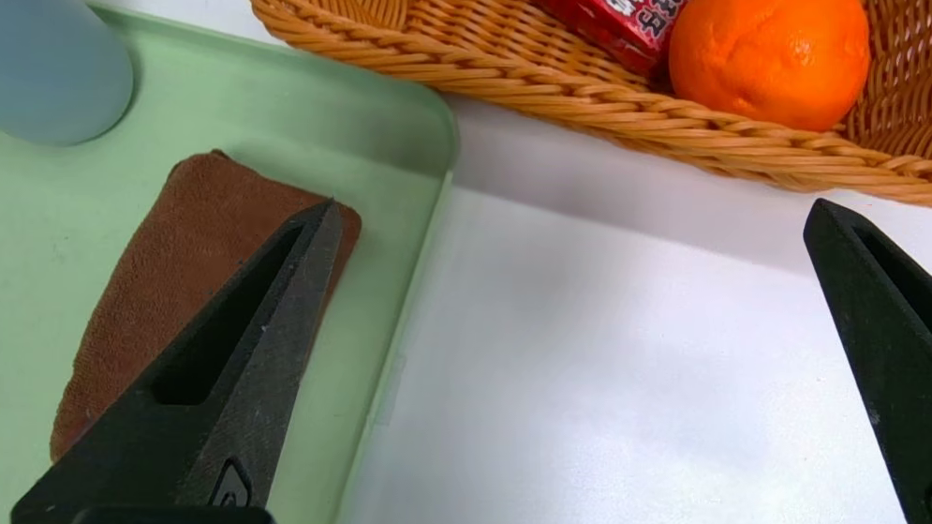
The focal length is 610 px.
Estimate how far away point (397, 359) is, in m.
0.275
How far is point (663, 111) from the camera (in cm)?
21.2
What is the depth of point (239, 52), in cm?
31.0
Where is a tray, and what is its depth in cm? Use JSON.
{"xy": [27, 210], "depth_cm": 29.0}
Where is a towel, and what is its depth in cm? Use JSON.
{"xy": [218, 210], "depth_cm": 22.9}
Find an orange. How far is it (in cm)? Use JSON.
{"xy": [772, 32], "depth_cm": 22.3}
